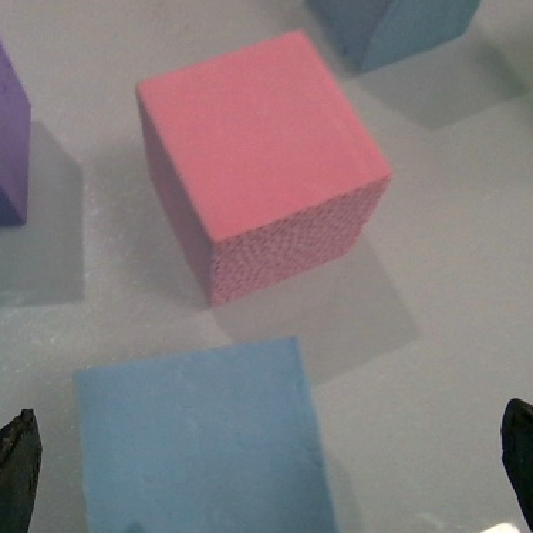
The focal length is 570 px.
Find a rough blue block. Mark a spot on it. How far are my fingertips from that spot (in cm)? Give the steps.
Where the fingertips would meet: at (252, 407), depth: about 10.2 cm
Rough blue block: at (211, 506), depth: about 13.4 cm
Forward = object depth - fingertip depth = 13.4 - 10.2 = 3.2 cm
Right of the fingertips: about -0.7 cm
Down from the fingertips: about 3.1 cm
Straight-line distance = sqrt(forward^2 + right^2 + down^2) = sqrt(3.2^2 + (-0.7)^2 + 3.1^2) = 4.5 cm
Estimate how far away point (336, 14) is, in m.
0.26
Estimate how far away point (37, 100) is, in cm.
25.4
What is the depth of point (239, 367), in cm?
14.7
